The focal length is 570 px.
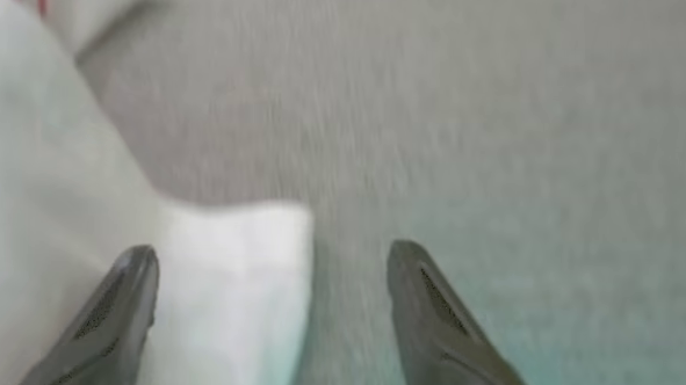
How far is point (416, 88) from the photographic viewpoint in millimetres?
163

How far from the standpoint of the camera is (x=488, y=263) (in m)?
0.123

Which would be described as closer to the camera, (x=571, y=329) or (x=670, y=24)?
(x=571, y=329)

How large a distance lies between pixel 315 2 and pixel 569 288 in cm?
12.8

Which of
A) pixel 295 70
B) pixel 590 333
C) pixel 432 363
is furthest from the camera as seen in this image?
pixel 295 70

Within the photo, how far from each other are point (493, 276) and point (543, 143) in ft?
0.141

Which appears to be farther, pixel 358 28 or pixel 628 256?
pixel 358 28

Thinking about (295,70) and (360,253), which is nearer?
(360,253)

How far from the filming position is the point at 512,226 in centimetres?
13.0

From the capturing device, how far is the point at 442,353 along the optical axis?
82mm

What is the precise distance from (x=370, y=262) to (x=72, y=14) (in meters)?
0.129

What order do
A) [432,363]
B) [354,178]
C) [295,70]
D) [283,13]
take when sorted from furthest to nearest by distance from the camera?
[283,13] > [295,70] > [354,178] > [432,363]

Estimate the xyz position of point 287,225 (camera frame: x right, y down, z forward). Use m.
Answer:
(-0.012, 0.007, 0.124)

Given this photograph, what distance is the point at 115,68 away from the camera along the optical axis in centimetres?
17.7

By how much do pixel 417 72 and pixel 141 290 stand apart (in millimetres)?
107

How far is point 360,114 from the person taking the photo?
157 millimetres

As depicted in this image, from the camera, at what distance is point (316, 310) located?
11.6cm

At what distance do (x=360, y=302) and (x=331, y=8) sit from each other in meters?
0.116

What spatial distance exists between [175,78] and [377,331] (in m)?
0.103

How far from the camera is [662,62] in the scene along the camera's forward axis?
0.169 m

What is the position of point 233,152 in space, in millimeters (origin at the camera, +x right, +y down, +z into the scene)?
(-28, -10, 147)

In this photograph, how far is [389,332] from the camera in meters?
0.113

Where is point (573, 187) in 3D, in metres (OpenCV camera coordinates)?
(0.052, -0.001, 0.138)
